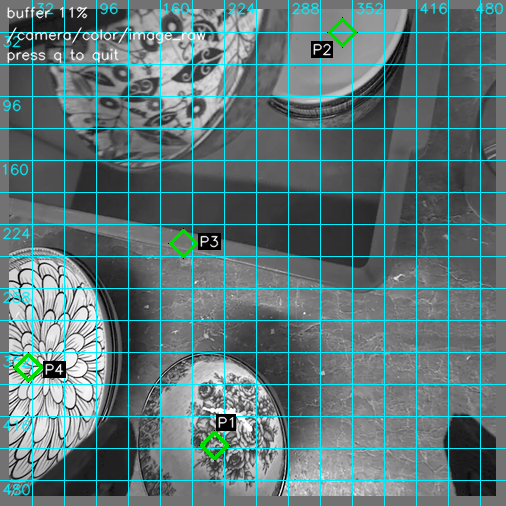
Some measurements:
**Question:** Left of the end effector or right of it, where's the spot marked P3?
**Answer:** left

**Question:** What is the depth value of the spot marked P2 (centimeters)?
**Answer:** 24.1 centimeters

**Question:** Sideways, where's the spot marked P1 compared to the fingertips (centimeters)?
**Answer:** left by 6.0 centimeters

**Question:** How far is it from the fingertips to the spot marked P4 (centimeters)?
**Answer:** 36.6 centimeters

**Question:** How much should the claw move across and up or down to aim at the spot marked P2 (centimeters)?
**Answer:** right by 4.1 centimeters, up by 11.0 centimeters

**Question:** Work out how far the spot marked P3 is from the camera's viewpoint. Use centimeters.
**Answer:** 21.5 centimeters

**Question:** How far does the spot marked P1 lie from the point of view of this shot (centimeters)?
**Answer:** 27.5 centimeters

